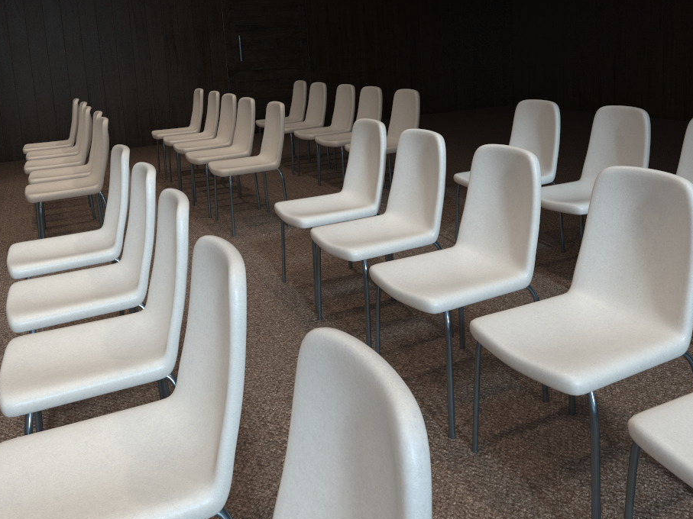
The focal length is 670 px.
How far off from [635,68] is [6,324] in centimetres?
879

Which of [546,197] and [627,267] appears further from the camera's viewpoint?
[546,197]

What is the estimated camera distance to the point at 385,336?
123 inches

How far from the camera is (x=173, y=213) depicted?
2.09m

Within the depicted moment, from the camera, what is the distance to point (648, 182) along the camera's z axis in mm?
1966

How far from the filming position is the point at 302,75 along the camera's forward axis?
10048 millimetres

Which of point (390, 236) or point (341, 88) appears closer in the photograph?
point (390, 236)

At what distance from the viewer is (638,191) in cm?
201

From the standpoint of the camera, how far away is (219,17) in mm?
9256

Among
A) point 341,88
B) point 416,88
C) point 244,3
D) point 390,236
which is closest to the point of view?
point 390,236

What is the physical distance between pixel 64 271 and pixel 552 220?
3.25 meters

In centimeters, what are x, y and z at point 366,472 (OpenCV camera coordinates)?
(3, 29, 101)

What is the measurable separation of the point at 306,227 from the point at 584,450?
1.60 metres

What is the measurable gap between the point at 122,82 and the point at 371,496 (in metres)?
8.98

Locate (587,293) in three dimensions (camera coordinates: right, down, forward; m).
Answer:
(0.77, 0.11, 2.18)

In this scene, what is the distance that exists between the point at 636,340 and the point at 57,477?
1474 millimetres

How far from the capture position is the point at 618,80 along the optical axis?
9.61 meters

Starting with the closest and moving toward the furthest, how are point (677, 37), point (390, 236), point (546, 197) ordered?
point (390, 236)
point (546, 197)
point (677, 37)

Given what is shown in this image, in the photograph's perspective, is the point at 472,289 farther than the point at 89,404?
No

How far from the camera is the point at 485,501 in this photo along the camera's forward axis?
81.0 inches

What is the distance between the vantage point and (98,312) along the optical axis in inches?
94.6

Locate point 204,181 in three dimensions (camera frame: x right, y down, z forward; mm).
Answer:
(-1430, -786, 6723)

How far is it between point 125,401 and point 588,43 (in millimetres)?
9404
